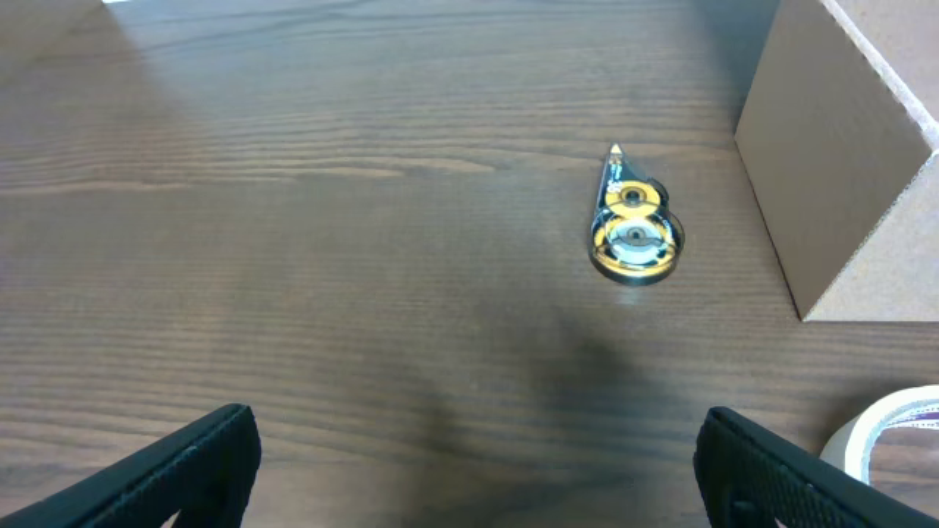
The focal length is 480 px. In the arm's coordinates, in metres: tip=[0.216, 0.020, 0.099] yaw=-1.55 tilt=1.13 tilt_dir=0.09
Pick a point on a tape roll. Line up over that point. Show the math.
Tape roll: pixel (907, 409)
Where the gripper would land: below the image
Error right in the image ≈ 0.146 m
Error up in the image ≈ 0.033 m
Image right, in the arm's axes = (cos(yaw), sin(yaw)) = (cos(-1.55), sin(-1.55)) = (0.021, -1.000)
Image up, in the arm's axes = (-sin(yaw), cos(yaw)) = (1.000, 0.021)
Move = error right · image right + error up · image up = 0.146 · (0.021, -1.000) + 0.033 · (1.000, 0.021) = (0.036, -0.145) m
New position = tip + move = (0.216, 0.020) + (0.036, -0.145) = (0.252, -0.125) m
Length of the move = √(0.036² + (-0.145)²) = 0.149 m
Already lined up (within 0.02 m)? 0.149 ≥ 0.02, so no
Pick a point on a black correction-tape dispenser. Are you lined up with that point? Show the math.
Black correction-tape dispenser: pixel (637, 233)
Where the gripper would land: below the image
Error right in the image ≈ 0.073 m
Error up in the image ≈ 0.133 m
Image right, in the arm's axes = (cos(yaw), sin(yaw)) = (cos(-1.55), sin(-1.55)) = (0.021, -1.000)
Image up, in the arm's axes = (-sin(yaw), cos(yaw)) = (1.000, 0.021)
Move = error right · image right + error up · image up = 0.073 · (0.021, -1.000) + 0.133 · (1.000, 0.021) = (0.135, -0.070) m
New position = tip + move = (0.216, 0.020) + (0.135, -0.070) = (0.351, -0.050) m
Length of the move = √(0.135² + (-0.070)²) = 0.152 m
Lined up (within 0.02 m)? 0.152 ≥ 0.02, so no
